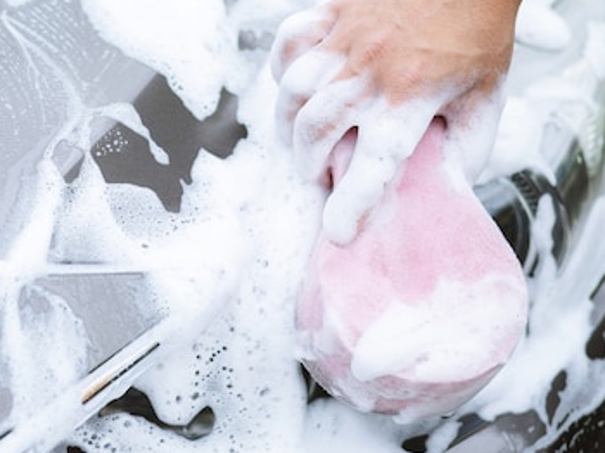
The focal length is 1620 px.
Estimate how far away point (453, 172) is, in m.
0.849
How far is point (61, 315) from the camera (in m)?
0.787
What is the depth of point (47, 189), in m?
0.814
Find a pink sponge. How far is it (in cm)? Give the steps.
Pixel: (413, 293)
Edge pixels: (379, 410), (445, 127)
Apparent size = sqrt((445 - 379)**2 + (410 - 127)**2) = 291 px
True size ~ 14.5 cm
Depth = focal length * true size / apparent size = 1620 * 14.5 / 291 = 80.7 cm
